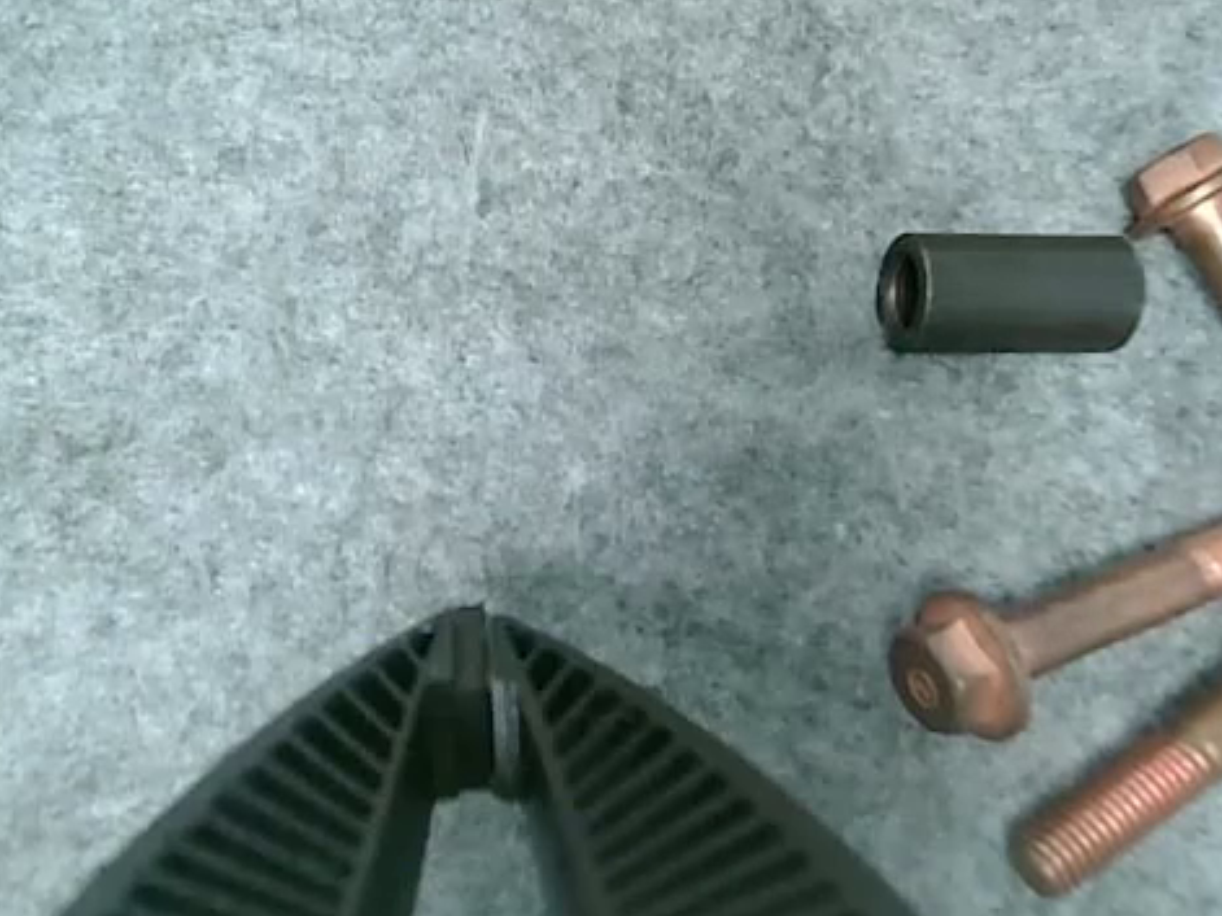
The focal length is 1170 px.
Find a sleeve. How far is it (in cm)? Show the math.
Position in the image: (1010, 294)
Edges: (1010, 234), (1010, 351)
Size in the image = 351 − 234 = 117 px
Real size ≈ 1.7 cm
Depth = focal length × real size ÷ size in the image = 1170 × 1.7 ÷ 117 = 17.0 cm
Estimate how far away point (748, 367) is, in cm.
17.9
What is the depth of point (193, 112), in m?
0.181
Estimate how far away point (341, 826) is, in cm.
9.6
